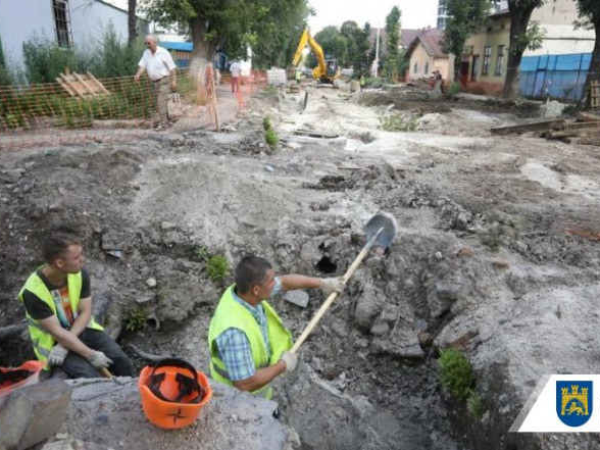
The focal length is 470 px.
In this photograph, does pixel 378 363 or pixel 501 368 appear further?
pixel 378 363

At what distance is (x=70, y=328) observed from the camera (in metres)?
3.44

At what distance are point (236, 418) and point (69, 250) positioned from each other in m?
1.68

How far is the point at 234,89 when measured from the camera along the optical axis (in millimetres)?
19510

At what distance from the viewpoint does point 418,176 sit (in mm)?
8267

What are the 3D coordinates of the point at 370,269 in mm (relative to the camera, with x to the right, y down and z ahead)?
(736, 466, 4830)

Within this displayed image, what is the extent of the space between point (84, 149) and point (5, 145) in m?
1.86

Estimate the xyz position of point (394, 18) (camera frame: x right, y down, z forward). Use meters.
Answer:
(10.91, -23.82, 53.76)

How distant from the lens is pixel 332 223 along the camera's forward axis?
5.82 m

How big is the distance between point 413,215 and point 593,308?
255 cm

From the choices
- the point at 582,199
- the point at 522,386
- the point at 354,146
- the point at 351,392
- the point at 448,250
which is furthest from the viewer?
the point at 354,146

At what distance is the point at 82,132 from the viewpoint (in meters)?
8.90

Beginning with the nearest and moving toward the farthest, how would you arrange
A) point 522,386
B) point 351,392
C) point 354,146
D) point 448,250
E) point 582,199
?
point 522,386, point 351,392, point 448,250, point 582,199, point 354,146

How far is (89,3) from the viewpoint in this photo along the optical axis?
1447 cm

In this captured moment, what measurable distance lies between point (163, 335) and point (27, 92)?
7.27 m

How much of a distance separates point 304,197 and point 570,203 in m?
3.80

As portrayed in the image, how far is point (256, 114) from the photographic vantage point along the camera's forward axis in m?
14.2

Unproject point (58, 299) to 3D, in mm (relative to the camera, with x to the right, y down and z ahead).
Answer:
(-1719, 531, 3349)

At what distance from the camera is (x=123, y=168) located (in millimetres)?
6324

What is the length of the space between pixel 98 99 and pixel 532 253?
909 centimetres

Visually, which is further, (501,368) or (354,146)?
(354,146)

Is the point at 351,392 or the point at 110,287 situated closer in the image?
the point at 351,392

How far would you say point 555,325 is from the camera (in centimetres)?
334
